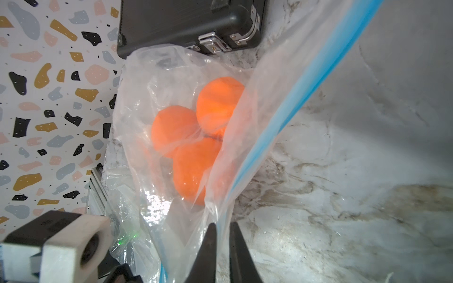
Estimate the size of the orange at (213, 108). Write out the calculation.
Real span ≈ 6.3 cm
Edges: (204, 130), (228, 77)
Span in the image = √((228 − 204)² + (130 − 77)²) = 58 px
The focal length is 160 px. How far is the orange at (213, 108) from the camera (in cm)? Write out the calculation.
Depth = focal length × real span ÷ span in the image = 160 × 6.3 ÷ 58 = 17.4 cm
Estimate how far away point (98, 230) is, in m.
0.109
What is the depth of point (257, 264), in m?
0.208
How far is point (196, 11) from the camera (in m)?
0.195
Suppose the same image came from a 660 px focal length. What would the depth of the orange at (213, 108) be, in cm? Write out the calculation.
Depth = focal length × real span ÷ span in the image = 660 × 6.3 ÷ 58 = 71.7 cm
